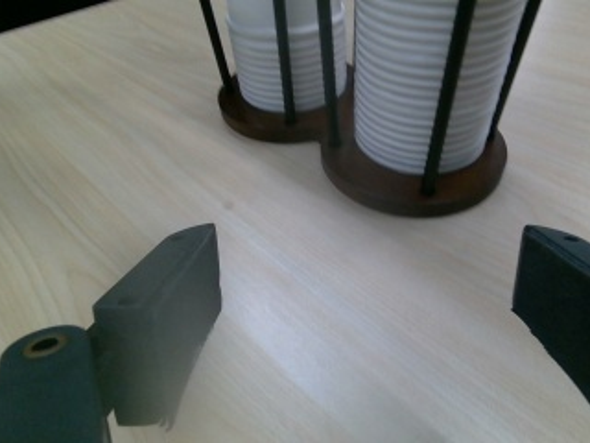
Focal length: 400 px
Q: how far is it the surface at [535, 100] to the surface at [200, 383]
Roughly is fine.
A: 0.28 meters
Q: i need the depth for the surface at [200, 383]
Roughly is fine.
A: 0.16 meters
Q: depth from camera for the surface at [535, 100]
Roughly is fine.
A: 0.27 meters
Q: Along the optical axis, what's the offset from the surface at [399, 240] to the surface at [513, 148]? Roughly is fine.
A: 0.04 meters
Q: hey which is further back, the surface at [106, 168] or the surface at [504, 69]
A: the surface at [106, 168]
